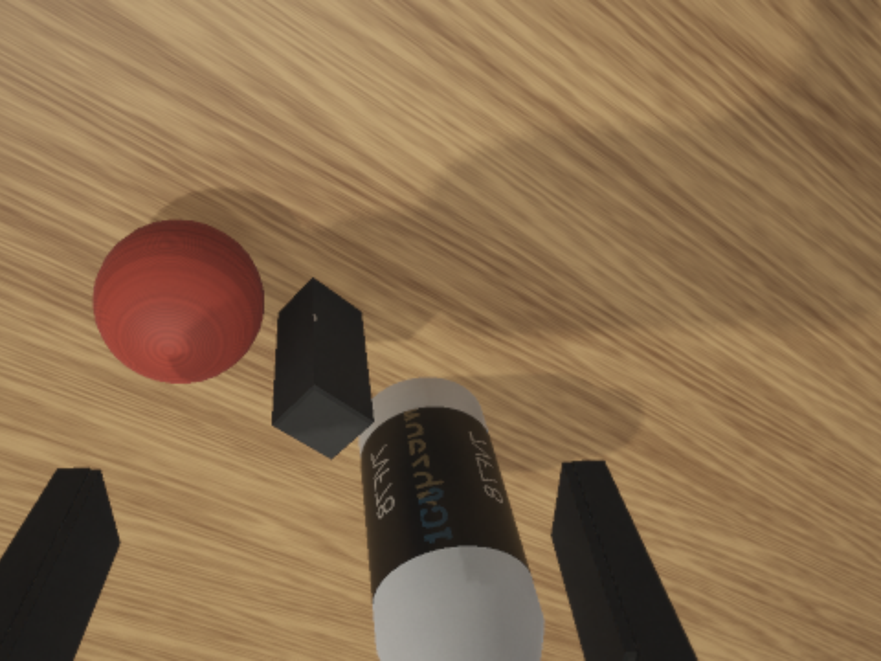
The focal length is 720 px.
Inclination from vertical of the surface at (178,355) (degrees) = 82
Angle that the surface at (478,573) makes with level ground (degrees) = 90
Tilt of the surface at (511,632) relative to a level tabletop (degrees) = 69
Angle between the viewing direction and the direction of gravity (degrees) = 36
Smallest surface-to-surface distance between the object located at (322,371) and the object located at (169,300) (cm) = 0.8
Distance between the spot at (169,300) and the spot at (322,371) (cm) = 4.0
